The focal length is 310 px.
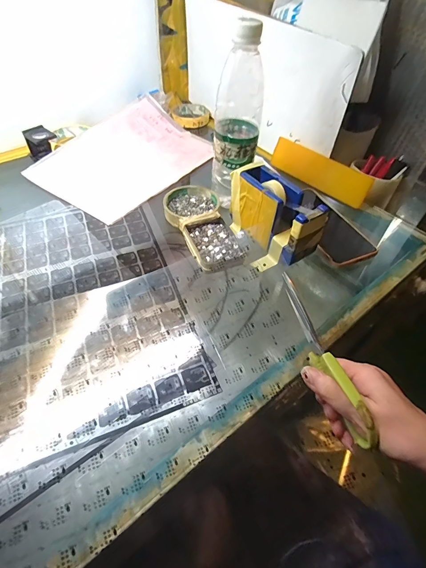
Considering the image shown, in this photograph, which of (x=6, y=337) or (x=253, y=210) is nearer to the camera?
(x=6, y=337)

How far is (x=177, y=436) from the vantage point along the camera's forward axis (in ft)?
0.88

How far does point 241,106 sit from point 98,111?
1.449 ft

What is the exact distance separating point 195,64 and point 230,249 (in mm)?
529

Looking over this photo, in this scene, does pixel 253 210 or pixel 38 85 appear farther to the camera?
pixel 38 85

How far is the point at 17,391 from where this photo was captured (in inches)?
11.47

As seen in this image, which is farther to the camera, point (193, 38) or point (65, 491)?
point (193, 38)

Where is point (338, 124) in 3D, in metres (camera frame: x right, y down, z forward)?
(0.196, -0.250, 0.483)

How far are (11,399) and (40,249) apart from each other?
208mm

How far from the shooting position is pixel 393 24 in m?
0.49

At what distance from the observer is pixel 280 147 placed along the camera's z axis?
22.72 inches

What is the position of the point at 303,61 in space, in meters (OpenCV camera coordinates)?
(0.143, -0.351, 0.484)

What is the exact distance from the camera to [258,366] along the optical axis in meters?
0.30

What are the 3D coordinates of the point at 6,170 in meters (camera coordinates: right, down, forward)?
(-0.385, -0.212, 0.573)

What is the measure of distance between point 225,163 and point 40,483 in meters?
0.41

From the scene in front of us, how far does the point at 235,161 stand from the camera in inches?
16.81

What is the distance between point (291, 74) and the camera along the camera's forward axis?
515 millimetres

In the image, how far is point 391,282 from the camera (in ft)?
1.33

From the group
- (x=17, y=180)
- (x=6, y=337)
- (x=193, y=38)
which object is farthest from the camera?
(x=193, y=38)

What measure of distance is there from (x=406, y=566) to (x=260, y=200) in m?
0.55

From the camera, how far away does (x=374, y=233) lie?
51.9 centimetres

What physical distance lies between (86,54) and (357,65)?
21.83 inches

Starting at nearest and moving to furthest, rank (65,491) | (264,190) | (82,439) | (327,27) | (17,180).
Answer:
(65,491) → (82,439) → (264,190) → (327,27) → (17,180)
